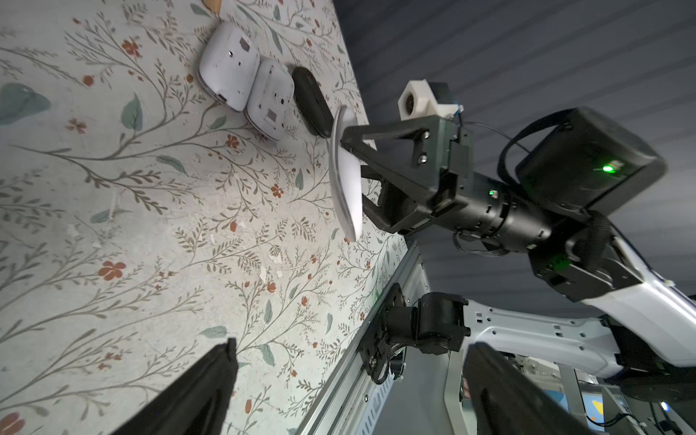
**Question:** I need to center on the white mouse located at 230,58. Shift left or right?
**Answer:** left

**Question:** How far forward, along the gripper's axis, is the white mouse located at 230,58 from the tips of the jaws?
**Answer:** 9.9 inches

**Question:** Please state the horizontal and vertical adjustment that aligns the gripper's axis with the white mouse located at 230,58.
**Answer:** 5.1 inches to the left / 4.5 inches up

